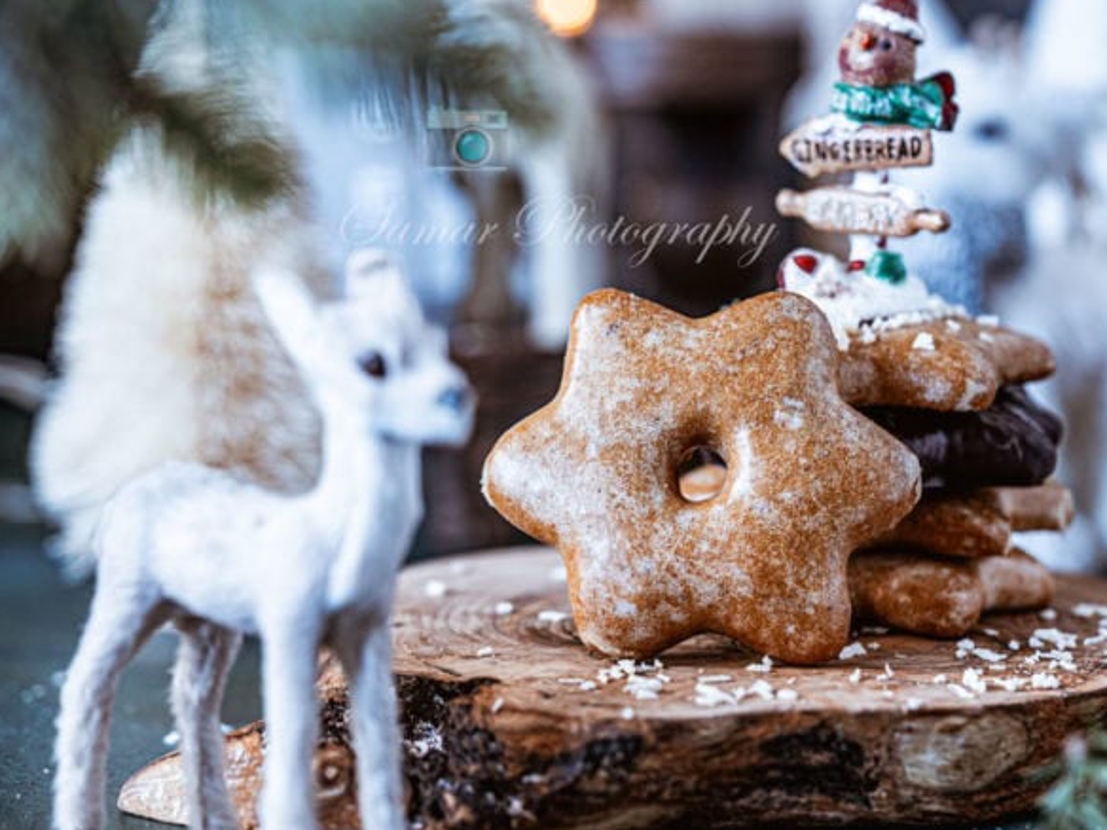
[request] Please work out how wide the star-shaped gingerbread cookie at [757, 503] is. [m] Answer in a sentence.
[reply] The star-shaped gingerbread cookie at [757, 503] has a width of 0.068 metres.
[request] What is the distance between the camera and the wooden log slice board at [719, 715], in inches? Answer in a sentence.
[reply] The estimated depth of the wooden log slice board at [719, 715] from the camera is 15.5 inches.
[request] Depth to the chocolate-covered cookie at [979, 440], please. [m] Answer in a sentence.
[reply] From where the picture was taken, the chocolate-covered cookie at [979, 440] is about 0.445 metres away.
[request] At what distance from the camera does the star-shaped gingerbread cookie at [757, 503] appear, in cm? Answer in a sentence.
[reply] The distance between the lens and the star-shaped gingerbread cookie at [757, 503] is 41.4 centimetres.
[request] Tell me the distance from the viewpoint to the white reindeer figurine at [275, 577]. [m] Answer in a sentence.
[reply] In this image, the depth of the white reindeer figurine at [275, 577] is roughly 0.365 metres.
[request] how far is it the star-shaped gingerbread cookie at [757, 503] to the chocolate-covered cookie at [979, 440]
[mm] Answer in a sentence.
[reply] The straight-line distance between the star-shaped gingerbread cookie at [757, 503] and the chocolate-covered cookie at [979, 440] is 54 millimetres.
